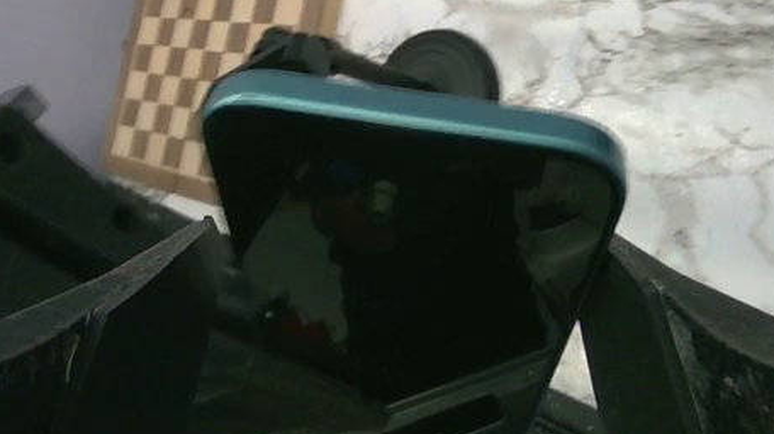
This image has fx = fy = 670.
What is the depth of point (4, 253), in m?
0.149
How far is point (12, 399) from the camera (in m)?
0.076
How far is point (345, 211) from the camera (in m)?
0.118
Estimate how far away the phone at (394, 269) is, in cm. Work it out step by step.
Real size ≈ 6.9 cm
Opposite edges: (233, 243), (582, 301)
Apparent size = √((582 − 233)² + (301 − 243)²) = 354 px
Depth = focal length × real size ÷ apparent size = 670 × 6.9 ÷ 354 = 13.1 cm
